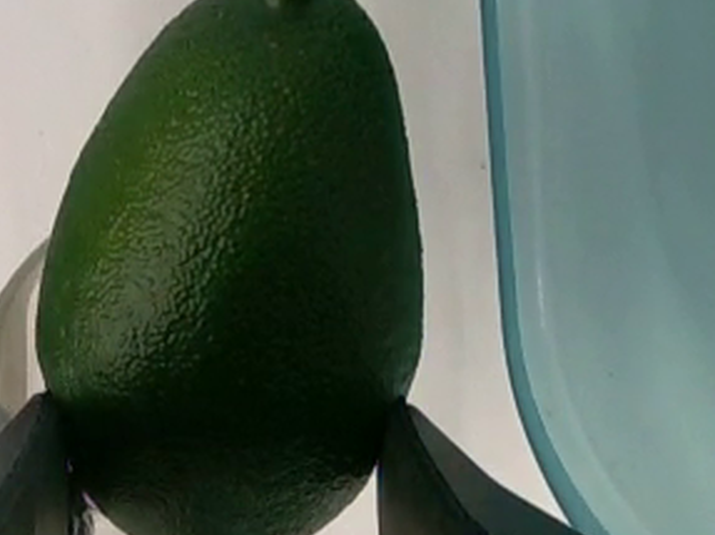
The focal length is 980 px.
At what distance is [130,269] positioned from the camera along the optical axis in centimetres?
12.1

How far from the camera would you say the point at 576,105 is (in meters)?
0.307

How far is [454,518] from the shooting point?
9.8cm

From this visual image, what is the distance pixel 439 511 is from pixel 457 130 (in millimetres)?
252

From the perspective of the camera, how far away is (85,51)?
527 millimetres

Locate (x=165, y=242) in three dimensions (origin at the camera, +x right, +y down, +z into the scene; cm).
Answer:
(-2.4, -0.3, 12.0)

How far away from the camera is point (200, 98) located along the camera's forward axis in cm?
12.0

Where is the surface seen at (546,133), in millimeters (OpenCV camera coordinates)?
(41, -29, 221)

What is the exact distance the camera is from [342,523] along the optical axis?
39.2cm

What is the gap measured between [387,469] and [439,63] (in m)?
0.237

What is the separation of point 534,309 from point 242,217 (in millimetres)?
115

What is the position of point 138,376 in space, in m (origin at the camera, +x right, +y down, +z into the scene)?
(-0.028, 0.014, 0.122)

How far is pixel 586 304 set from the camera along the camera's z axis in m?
0.308

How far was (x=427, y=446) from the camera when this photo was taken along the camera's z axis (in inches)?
4.80

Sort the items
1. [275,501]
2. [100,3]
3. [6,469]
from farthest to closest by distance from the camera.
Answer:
[100,3]
[275,501]
[6,469]

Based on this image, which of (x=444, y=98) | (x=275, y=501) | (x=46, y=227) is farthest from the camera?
(x=46, y=227)

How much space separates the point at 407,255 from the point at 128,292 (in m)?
0.038

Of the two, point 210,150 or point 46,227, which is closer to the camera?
point 210,150

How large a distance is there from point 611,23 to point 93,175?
210 mm

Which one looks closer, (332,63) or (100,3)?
(332,63)

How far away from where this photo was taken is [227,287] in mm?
120

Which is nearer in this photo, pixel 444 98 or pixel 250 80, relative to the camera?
pixel 250 80

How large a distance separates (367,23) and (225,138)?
2.7 centimetres
